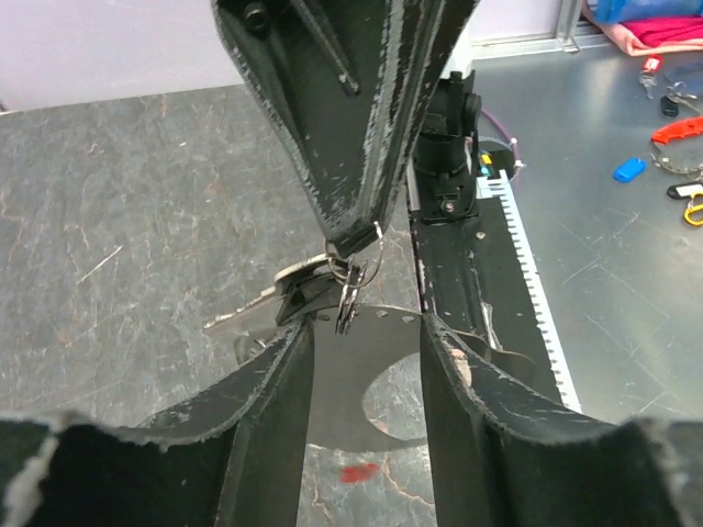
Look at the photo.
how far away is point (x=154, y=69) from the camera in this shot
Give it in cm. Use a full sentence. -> The distance from the camera to point (x=154, y=69) is 84.0 cm.
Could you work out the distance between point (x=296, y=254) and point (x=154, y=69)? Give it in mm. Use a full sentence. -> The vector from point (x=296, y=254) to point (x=154, y=69) has a length of 505 mm.
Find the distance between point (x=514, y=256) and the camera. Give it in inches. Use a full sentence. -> Along the camera's viewing axis, point (x=514, y=256) is 20.9 in out.
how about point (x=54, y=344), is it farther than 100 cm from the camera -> No
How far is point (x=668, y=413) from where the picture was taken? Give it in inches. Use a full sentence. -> Point (x=668, y=413) is at a depth of 16.0 in.
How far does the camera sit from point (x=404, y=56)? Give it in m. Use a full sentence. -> Looking through the camera, point (x=404, y=56) is about 0.111 m away.
